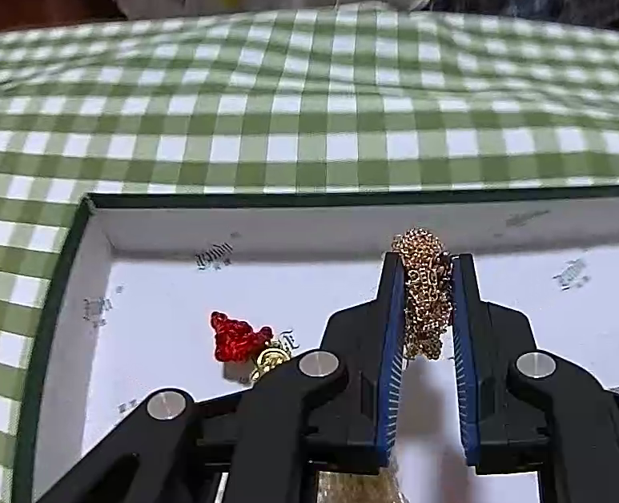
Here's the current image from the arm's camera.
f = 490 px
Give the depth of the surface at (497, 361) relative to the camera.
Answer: 8.1 cm.
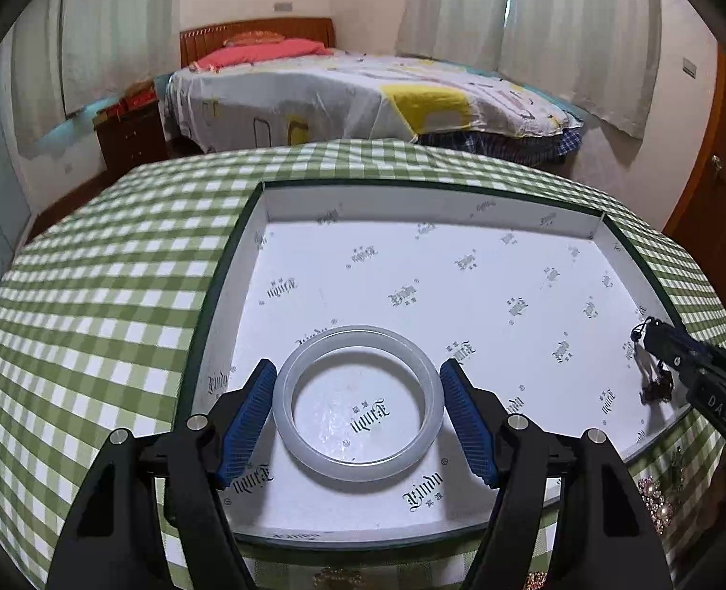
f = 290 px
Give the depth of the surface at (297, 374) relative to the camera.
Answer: 12.2 cm.
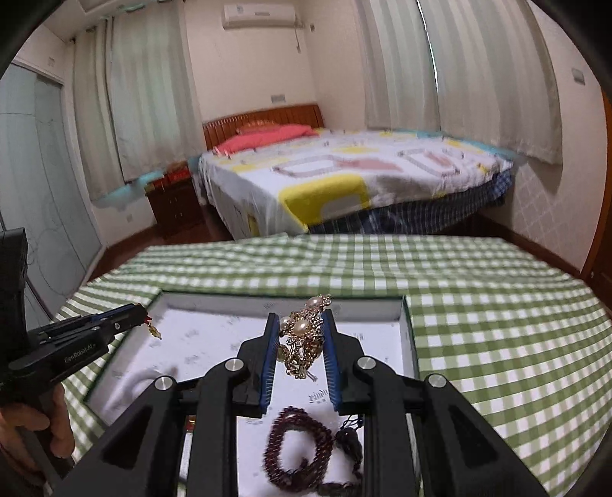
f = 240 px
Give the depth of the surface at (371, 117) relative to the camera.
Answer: 168.3 cm.
